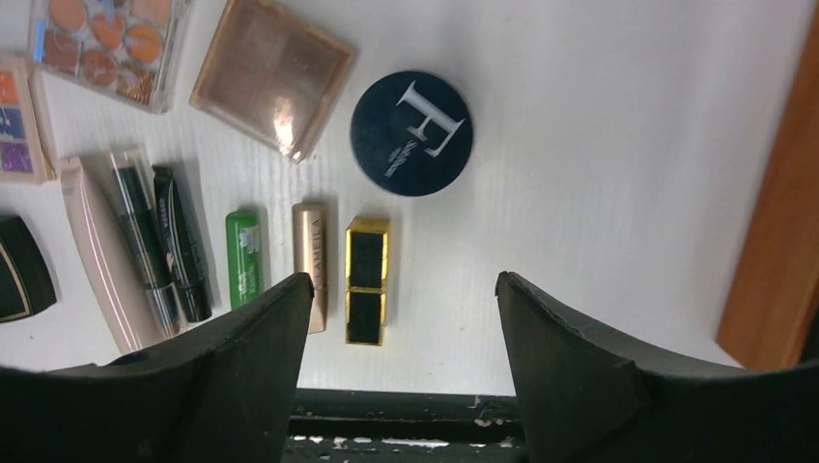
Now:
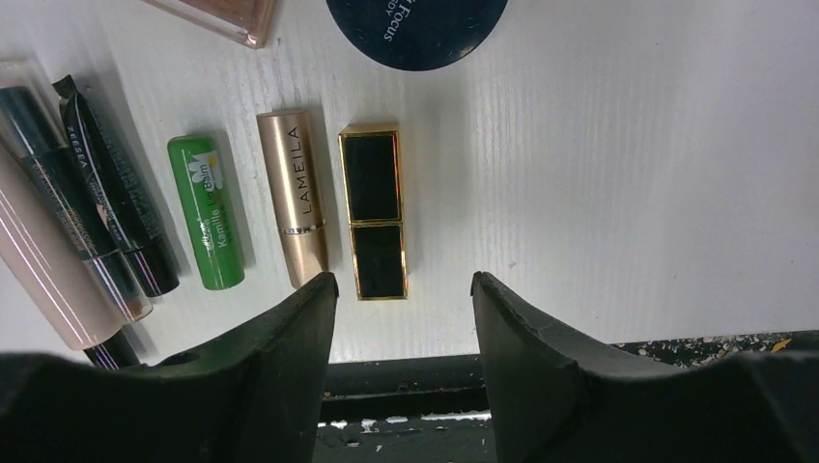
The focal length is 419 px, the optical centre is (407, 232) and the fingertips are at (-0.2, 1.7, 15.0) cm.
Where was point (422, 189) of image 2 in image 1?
[402, 267]
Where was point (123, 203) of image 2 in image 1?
[185, 253]
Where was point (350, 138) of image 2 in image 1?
[355, 232]
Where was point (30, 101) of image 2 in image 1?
[135, 177]
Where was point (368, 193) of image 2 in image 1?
[362, 268]
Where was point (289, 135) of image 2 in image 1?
[313, 224]
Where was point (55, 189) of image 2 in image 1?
[139, 238]
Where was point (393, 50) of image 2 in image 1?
[390, 182]
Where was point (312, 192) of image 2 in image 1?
[323, 263]
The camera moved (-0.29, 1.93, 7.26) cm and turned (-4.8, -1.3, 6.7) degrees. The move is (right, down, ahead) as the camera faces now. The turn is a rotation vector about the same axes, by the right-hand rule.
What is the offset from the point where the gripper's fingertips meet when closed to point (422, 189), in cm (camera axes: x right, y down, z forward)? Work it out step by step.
Same point in image 1: (402, 267)
Lens distortion: small
Corrected for the turn = (402, 267) rotated by (4.8, 1.3, -6.7) degrees = (414, 232)
Shift in y = 232 − 189 = 43 px
Pixels from centre = 232 − 232 = 0 px
Depth = (focal length × move down − pixels from centre × move ahead) / shift = (419 × 1.93 − 0 × 7.26) / 43 = (808.67 − 0) / 43 = 808.67 / 43 = 18.8 cm
Right of the camera = (x − centre x) × depth / focal length = (422 − 407) × 18.8 / 419 = 0.7 cm
Down from the camera = (y − centre y) × depth / focal length = (189 − 232) × 18.8 / 419 = -1.9 cm
Offset = (right, down, depth) − fingertips = (0.7, -1.9, 18.8) − (-0.2, 1.7, 15.0) = (0.9, -3.6, 3.8) cm
Between the fingers? no
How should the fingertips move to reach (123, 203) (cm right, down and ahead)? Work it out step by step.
Same point in image 1: (185, 253)
Lens distortion: small
Corrected for the turn = (185, 253) rotated by (4.8, 1.3, -6.7) degrees = (200, 243)
Shift in x = 200 − 123 = 77 px
Pixels from centre = 200 − 407 = -207 px
Depth = (focal length × move right − pixels from centre × move ahead) / shift = (419 × (-0.29) − (-207) × 7.26) / 77 = (-121.51 − (-1502.82)) / 77 = 1381.31 / 77 = 17.9 cm
Right of the camera ≈ -12.3 cm
Down from the camera ≈ -1.3 cm
Offset = (right, down, depth) − fingertips = (-12.3, -1.3, 17.9) − (-0.2, 1.7, 15.0) = (-12.1, -3.0, 2.9) cm
Between the fingers? no
